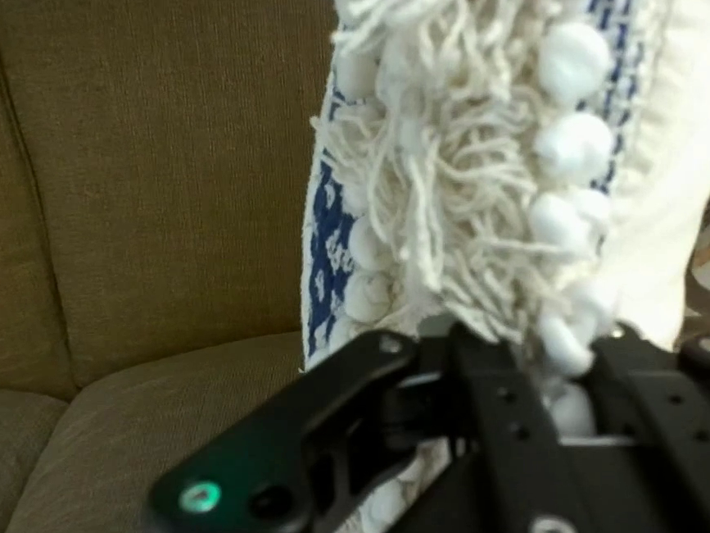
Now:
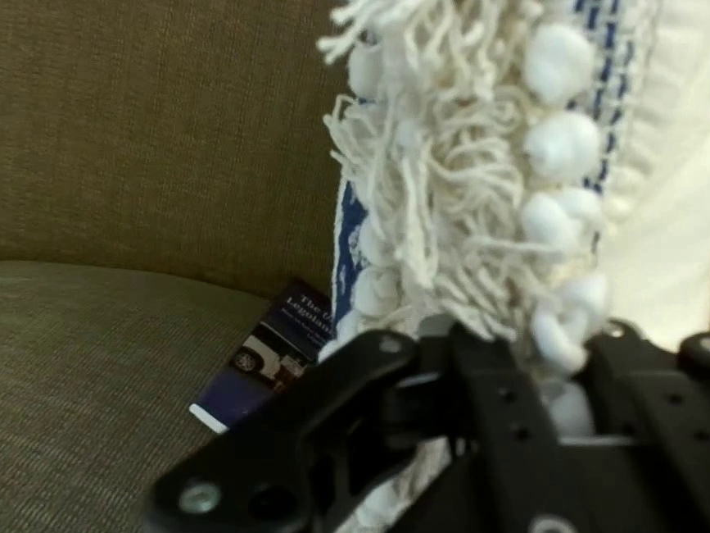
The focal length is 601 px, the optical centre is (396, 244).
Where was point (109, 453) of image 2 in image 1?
hidden
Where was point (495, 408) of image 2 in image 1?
on the gripper
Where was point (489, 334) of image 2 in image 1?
moved
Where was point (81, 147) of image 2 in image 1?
[163, 258]
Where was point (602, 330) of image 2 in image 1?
moved
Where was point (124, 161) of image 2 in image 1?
[203, 258]
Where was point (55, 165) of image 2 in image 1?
[143, 279]
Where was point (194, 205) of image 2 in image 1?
[272, 274]
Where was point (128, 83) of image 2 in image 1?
[191, 195]
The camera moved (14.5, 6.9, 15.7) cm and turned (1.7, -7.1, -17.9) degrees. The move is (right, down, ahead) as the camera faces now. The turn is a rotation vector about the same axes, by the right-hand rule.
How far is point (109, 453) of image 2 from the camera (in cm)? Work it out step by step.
In image 1: hidden, so can't triangulate
Estimated depth ~ 44.1 cm
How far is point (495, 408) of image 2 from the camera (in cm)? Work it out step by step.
In image 1: it moves with the camera, so can't triangulate
Estimated depth ~ 9.4 cm
